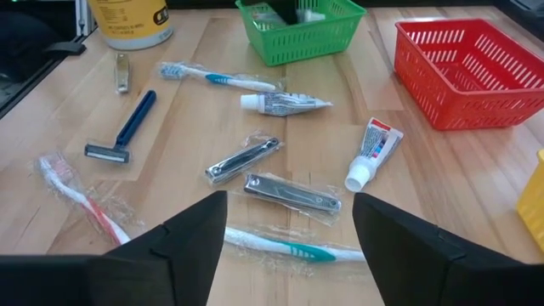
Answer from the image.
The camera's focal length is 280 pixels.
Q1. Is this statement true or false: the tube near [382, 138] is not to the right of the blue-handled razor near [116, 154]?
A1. false

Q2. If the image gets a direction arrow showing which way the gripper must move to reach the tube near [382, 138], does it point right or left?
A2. right

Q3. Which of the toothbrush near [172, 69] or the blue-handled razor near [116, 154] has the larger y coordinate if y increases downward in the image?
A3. the blue-handled razor

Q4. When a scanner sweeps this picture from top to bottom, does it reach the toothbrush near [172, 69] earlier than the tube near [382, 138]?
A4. yes

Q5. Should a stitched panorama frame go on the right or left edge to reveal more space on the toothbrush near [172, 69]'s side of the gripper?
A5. left

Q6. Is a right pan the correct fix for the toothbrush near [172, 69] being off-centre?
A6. no

